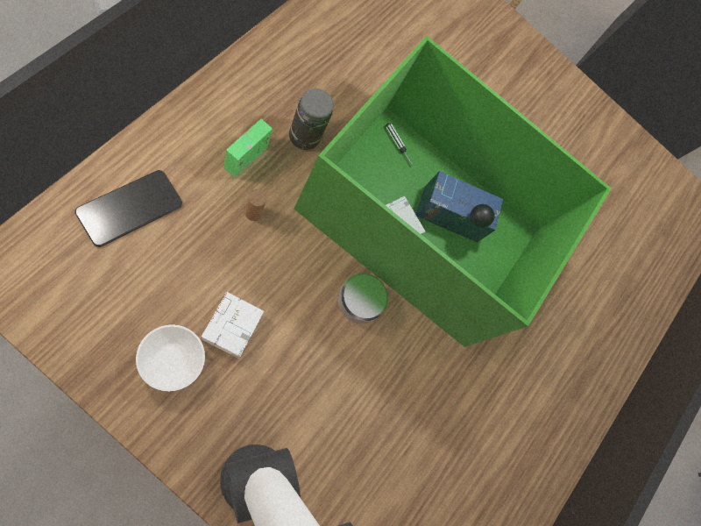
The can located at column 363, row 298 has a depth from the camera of 102.4 cm.
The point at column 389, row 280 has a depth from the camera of 105.8 cm.
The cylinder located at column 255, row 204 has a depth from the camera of 98.0 cm.
